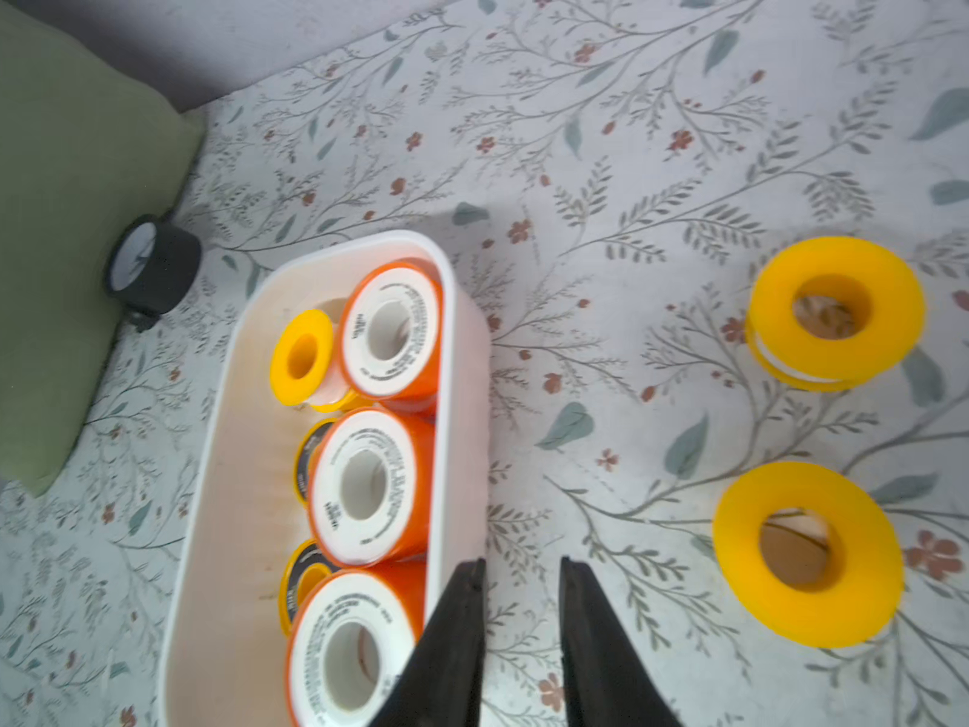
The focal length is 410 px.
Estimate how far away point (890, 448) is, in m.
0.167
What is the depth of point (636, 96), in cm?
26.5
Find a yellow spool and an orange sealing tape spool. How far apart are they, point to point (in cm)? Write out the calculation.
Yellow spool: pixel (830, 612), depth ≈ 14.1 cm
Orange sealing tape spool: pixel (370, 491), depth ≈ 21.4 cm
Gap across the image ≈ 18.8 cm
Depth gap = 21.4 − 14.1 = 7.3 cm
Straight-line distance = √(gap across the image² + depth gap²) = √(18.8² + 7.3²) = 20.2 cm
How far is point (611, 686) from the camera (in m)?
0.062
